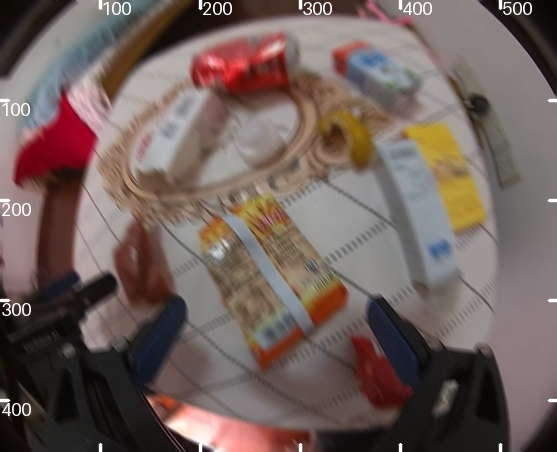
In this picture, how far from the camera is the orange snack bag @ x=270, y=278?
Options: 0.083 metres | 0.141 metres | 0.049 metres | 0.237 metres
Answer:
0.141 metres
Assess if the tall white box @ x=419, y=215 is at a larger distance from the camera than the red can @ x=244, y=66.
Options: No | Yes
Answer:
No
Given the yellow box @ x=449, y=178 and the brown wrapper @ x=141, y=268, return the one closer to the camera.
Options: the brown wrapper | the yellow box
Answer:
the yellow box
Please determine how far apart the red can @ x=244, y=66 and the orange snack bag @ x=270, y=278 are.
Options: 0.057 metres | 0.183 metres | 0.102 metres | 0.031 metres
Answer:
0.183 metres
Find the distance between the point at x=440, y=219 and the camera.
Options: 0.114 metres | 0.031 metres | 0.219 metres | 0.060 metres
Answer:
0.114 metres
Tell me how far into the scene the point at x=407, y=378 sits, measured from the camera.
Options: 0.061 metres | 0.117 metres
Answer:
0.061 metres
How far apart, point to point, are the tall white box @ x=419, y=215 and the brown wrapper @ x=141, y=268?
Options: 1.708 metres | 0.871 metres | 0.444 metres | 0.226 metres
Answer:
0.226 metres
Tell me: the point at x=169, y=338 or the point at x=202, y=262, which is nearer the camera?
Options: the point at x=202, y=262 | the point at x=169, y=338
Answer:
the point at x=169, y=338
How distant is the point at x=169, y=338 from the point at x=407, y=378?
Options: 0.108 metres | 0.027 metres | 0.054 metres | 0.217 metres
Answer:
0.108 metres
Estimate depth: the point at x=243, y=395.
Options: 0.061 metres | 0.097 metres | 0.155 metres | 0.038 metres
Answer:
0.155 metres
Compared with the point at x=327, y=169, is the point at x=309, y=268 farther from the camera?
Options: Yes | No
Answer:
No
